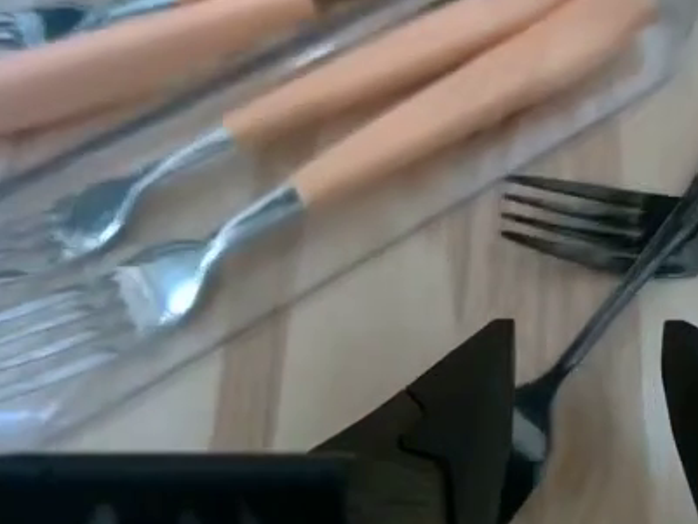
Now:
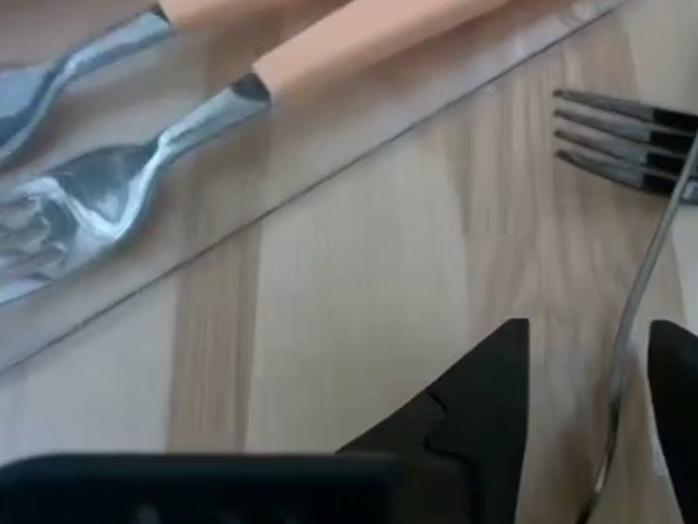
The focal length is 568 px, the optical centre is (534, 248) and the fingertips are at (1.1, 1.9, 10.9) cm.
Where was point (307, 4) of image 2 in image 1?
[345, 116]
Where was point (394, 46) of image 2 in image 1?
[411, 155]
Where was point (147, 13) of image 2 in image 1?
[213, 132]
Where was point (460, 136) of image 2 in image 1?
[462, 231]
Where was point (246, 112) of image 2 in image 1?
[285, 212]
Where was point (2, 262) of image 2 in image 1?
[84, 337]
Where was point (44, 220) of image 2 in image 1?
[122, 302]
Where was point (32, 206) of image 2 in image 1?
[111, 290]
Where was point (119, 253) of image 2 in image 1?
[180, 328]
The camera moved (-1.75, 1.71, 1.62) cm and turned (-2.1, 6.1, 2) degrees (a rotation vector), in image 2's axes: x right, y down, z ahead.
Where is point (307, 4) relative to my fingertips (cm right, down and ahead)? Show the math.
In image 1: (345, 116)
Lens distortion: small
With the camera's turn undone = (345, 116) rotated by (2.1, -6.1, -2) degrees = (268, 96)
Disparity in y = 96 - 4 = 92 px
Pixels from centre = 96 - 248 = -152 px
Depth = (focal length · move down - pixels from centre · move ahead) / disparity = (568 · 1.71 - (-152) · 1.62) / 92 = (971.28 - (-246.24)) / 92 = 1217.52 / 92 = 13.2 cm
Right of the camera = (x - centre x) · depth / focal length = (307 - 534) · 13.2 / 568 = -5.3 cm
Down from the camera = (y - centre y) · depth / focal length = (4 - 248) · 13.2 / 568 = -5.7 cm
From the fingertips = (right, down, depth) - fingertips = (-5.3, -5.7, 13.2) - (1.1, 1.9, 10.9) = (-6.4, -7.6, 2.3) cm
Between the fingers? no
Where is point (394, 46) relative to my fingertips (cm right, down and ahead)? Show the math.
In image 1: (411, 155)
Lens distortion: small
With the camera's turn undone = (411, 155) rotated by (2.1, -6.1, -2) degrees = (341, 136)
Disparity in y = 136 - 46 = 90 px
Pixels from centre = 136 - 248 = -112 px
Depth = (focal length · move down - pixels from centre · move ahead) / disparity = (568 · 1.71 - (-112) · 1.62) / 90 = (971.28 - (-181.44)) / 90 = 1152.72 / 90 = 12.8 cm
Right of the camera = (x - centre x) · depth / focal length = (394 - 534) · 12.8 / 568 = -3.2 cm
Down from the camera = (y - centre y) · depth / focal length = (46 - 248) · 12.8 / 568 = -4.6 cm
From the fingertips = (right, down, depth) - fingertips = (-3.2, -4.6, 12.8) - (1.1, 1.9, 10.9) = (-4.3, -6.5, 1.9) cm
Between the fingers? no
